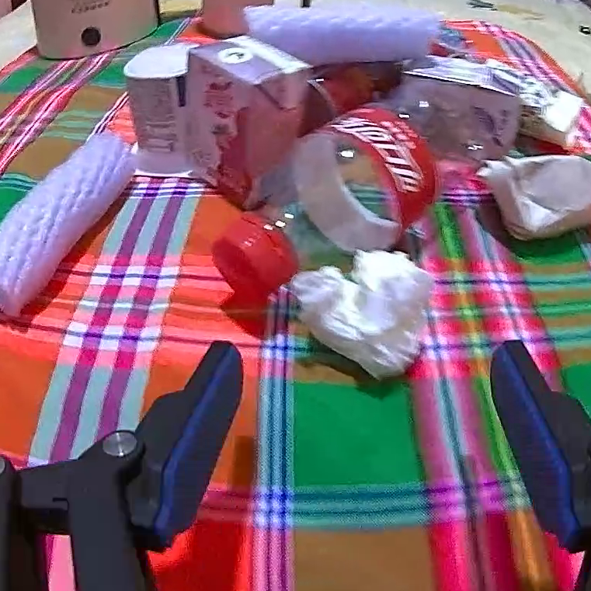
1. Measuring how far the crumpled tissue at x=364, y=308 is from the red cap at x=255, y=254, with the tape's end hooked on the crumpled tissue at x=364, y=308, which way does the tape run across the photo: left or right?
left
2. If the aim is to nudge the crumpled tissue at x=364, y=308 so it ends up further from the red cap at x=255, y=254, should the gripper contact the crumpled tissue at x=364, y=308 on its right or left side from the camera's perspective?
left
